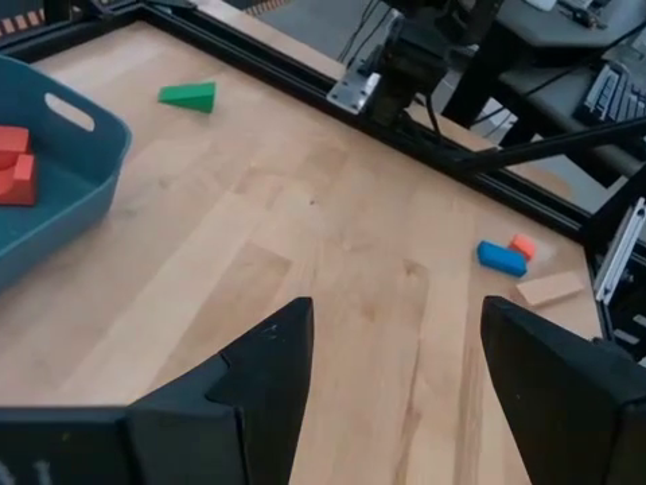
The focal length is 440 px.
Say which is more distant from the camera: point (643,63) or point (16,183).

point (643,63)

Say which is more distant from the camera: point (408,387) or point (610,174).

point (610,174)

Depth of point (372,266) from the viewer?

~45cm

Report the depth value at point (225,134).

~52cm

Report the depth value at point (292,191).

~49cm

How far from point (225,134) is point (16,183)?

~23cm

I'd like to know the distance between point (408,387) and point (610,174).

~64cm

